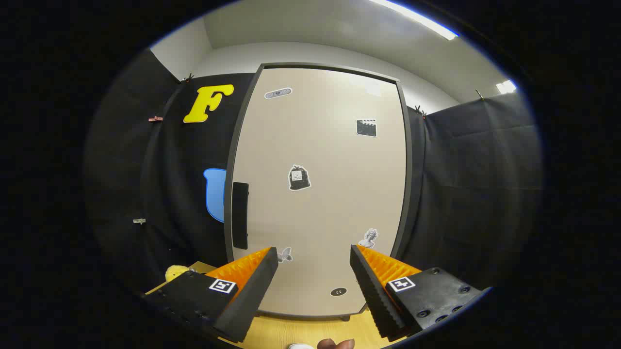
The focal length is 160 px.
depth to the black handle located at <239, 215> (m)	0.266
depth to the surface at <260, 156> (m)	0.282
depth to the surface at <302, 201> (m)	0.286
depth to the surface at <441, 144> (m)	0.805
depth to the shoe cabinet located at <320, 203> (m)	0.288
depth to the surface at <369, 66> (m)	0.989
